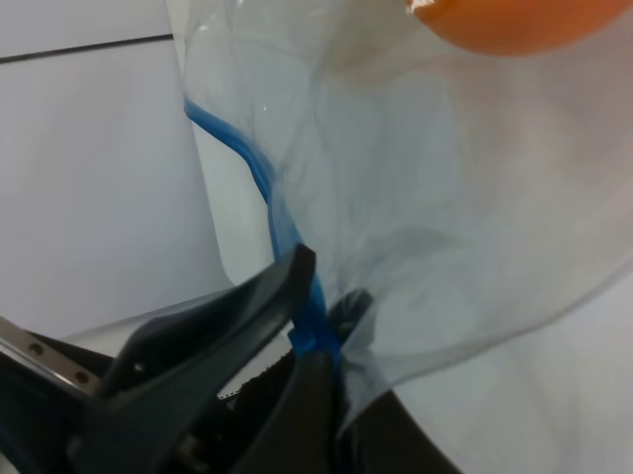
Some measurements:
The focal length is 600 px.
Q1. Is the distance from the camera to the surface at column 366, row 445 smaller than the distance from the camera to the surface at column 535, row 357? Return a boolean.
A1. true

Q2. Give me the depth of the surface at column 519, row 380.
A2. 11.9 inches

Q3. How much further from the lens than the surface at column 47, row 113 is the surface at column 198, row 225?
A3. 5.5 inches

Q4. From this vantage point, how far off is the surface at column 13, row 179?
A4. 28.5 inches

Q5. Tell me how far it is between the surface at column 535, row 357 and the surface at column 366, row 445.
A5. 8.9 inches

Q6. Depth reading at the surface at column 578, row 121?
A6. 8.9 inches

